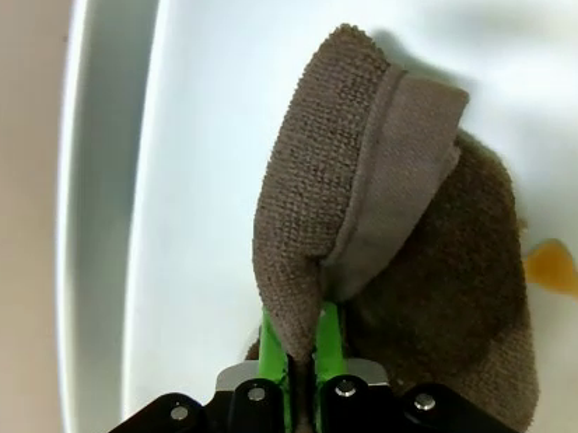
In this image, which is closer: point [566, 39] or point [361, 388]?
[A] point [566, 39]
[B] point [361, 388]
B
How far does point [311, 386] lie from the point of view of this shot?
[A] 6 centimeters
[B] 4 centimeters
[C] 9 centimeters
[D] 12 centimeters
D
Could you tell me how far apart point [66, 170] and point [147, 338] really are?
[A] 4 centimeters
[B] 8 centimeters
B
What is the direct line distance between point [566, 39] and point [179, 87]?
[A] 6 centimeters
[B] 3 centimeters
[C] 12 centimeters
C
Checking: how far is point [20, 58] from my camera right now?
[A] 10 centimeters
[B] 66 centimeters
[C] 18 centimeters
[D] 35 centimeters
C
